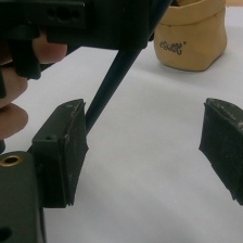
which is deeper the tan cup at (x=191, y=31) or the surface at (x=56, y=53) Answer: the tan cup at (x=191, y=31)
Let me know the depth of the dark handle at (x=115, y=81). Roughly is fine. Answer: 0.10 m
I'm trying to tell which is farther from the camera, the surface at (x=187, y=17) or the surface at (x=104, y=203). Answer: the surface at (x=187, y=17)
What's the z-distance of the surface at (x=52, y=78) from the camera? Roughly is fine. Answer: 0.39 m
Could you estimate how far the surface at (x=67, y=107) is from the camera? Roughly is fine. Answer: 0.10 m
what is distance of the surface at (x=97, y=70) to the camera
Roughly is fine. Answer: 0.36 m
